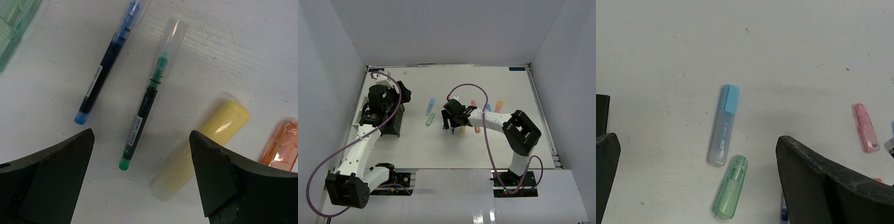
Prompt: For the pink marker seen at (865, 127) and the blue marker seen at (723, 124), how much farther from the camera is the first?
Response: ~11.9 cm

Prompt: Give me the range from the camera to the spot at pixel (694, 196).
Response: ~36.8 cm

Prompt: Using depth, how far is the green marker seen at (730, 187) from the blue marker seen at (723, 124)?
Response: ~8.5 cm

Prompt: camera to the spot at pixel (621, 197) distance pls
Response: ~32.8 cm

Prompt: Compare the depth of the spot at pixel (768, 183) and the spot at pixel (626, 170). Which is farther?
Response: the spot at pixel (768, 183)

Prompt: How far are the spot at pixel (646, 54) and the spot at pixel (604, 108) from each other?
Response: ~18.4 cm

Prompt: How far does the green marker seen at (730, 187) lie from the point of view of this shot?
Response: ~38.0 cm

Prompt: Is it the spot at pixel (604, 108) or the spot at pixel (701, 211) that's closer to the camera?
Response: the spot at pixel (604, 108)

